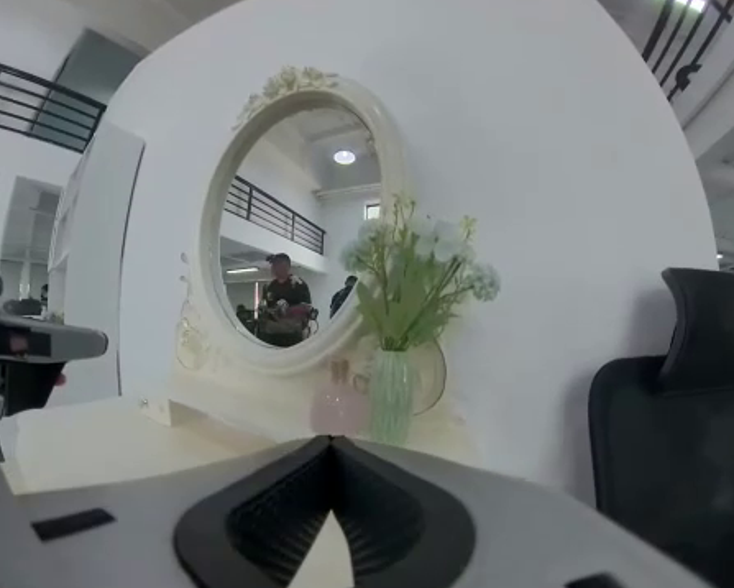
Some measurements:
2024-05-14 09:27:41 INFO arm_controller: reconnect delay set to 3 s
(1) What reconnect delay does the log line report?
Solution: 3 s
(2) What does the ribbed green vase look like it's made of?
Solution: Glass
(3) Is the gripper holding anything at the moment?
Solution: No, nothing
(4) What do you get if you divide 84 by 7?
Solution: 12
(5) How far is the vase at (391,396) from me, looking through this camera in mm?
Solution: 270 millimeters
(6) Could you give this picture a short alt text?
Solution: A robot gripper faces a white dressing table with an ornate oval mirror and a vase of pale flowers.
